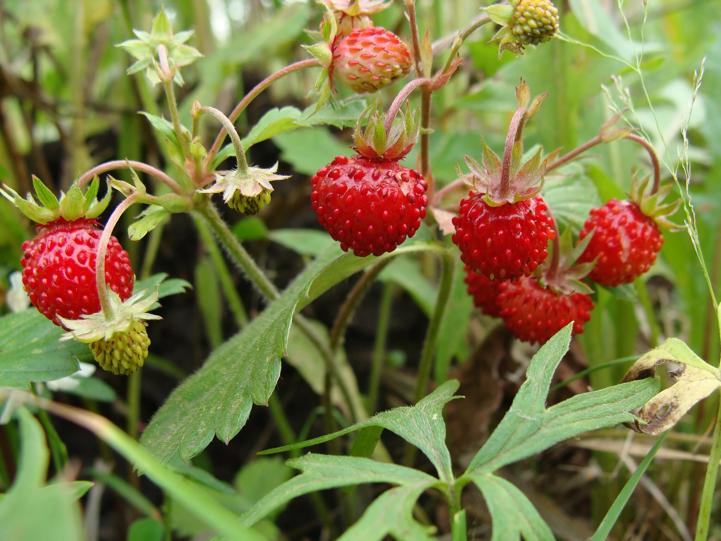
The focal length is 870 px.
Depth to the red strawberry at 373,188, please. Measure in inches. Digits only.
3.8

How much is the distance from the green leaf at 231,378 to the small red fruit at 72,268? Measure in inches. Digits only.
0.9

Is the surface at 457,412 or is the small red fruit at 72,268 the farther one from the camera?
surface at 457,412

